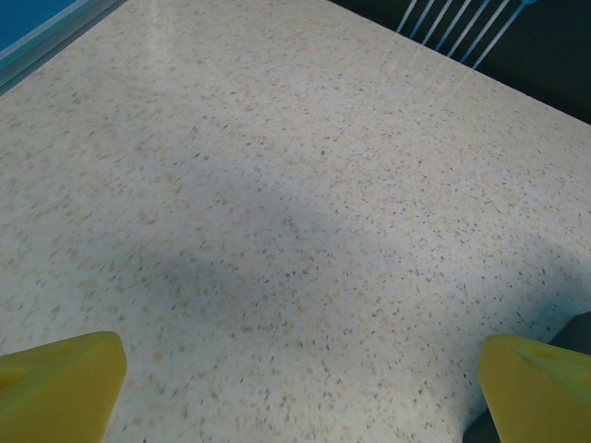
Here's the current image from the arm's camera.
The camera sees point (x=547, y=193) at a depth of thirty-six centimetres.
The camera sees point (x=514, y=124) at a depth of forty-one centimetres.
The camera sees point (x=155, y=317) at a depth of twenty centimetres.
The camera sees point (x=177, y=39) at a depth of thirty-three centimetres.
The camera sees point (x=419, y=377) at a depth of twenty-two centimetres.
